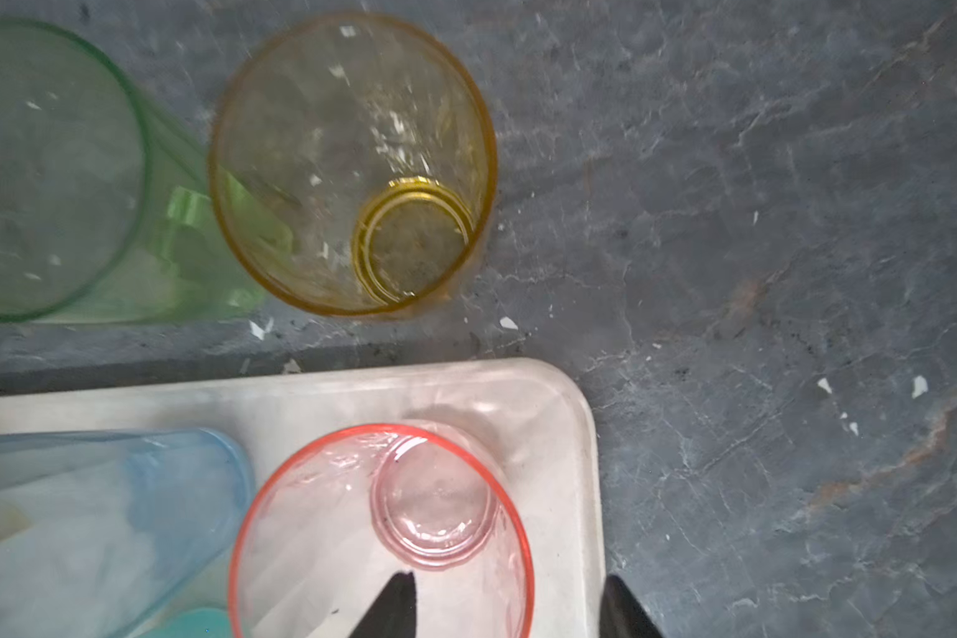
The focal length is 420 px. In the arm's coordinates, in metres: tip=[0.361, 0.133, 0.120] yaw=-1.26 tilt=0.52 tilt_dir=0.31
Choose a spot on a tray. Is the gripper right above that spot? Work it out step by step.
Tray: pixel (514, 402)
Spot straight below the gripper: (513, 479)
Offset right in the picture ≈ 0.000 m
Offset up in the picture ≈ 0.036 m
Picture right, in the arm's axes = (cos(yaw), sin(yaw)) = (cos(-1.26), sin(-1.26)) = (0.306, -0.952)
Picture up, in the arm's axes = (-sin(yaw), cos(yaw)) = (0.952, 0.306)
Move = offset right × picture right + offset up × picture up = 0.000 × (0.306, -0.952) + 0.036 × (0.952, 0.306) = (0.034, 0.011) m
Goal = tip + move = (0.361, 0.133) + (0.034, 0.011) = (0.395, 0.144) m
Length of the move = √(0.034² + 0.011²) = 0.036 m
Lined up (within 0.02 m)? 0.036 ≥ 0.02, so no
